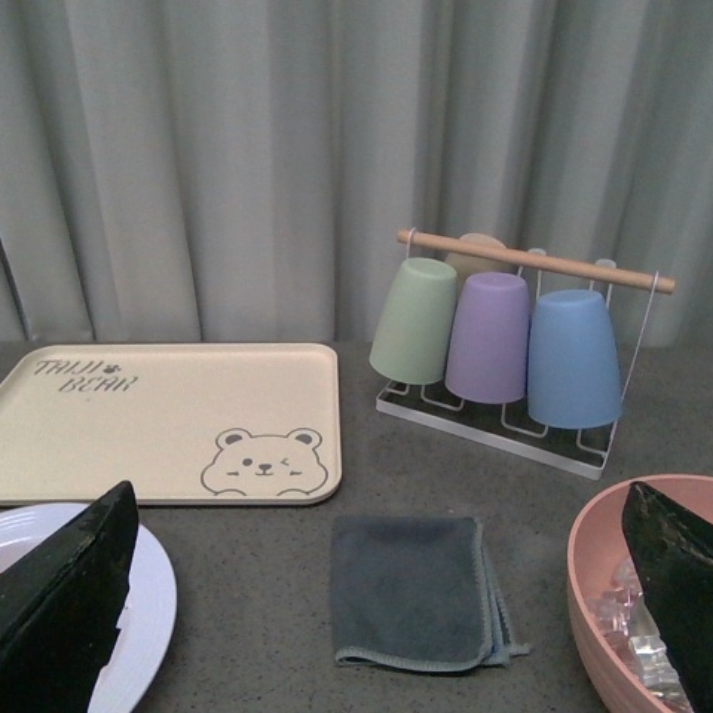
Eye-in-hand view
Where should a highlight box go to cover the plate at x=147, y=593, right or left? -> left
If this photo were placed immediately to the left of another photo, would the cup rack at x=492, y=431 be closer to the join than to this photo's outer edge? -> yes
